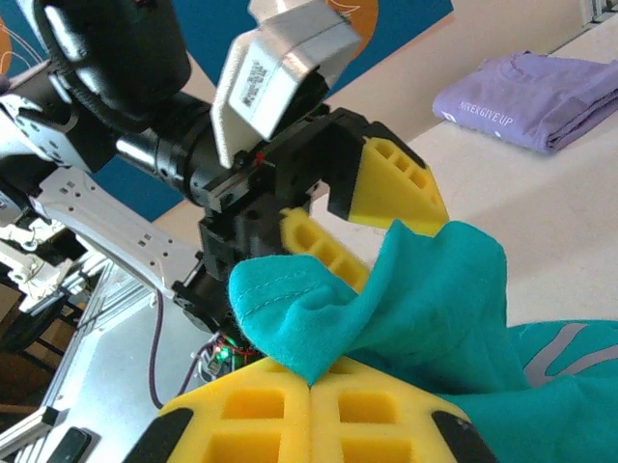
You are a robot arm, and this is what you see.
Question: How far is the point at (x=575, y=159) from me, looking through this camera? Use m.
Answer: about 0.450 meters

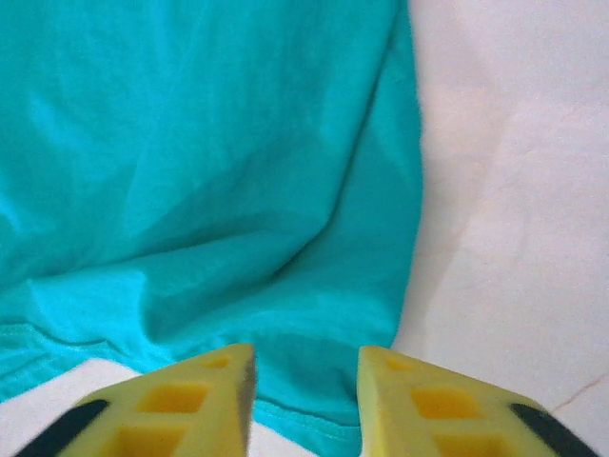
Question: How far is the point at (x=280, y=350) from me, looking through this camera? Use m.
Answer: about 0.176 meters

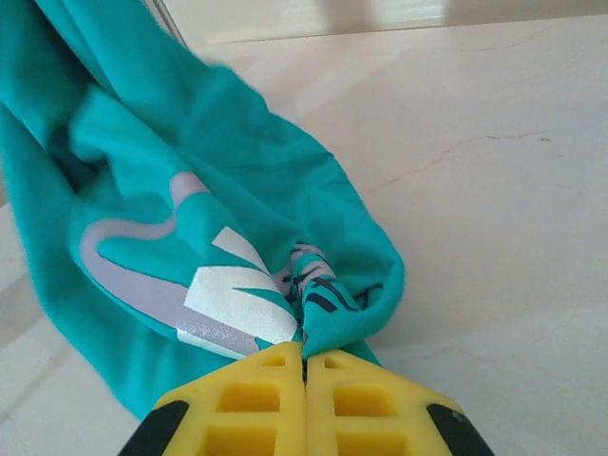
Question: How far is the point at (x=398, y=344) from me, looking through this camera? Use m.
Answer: about 0.242 meters

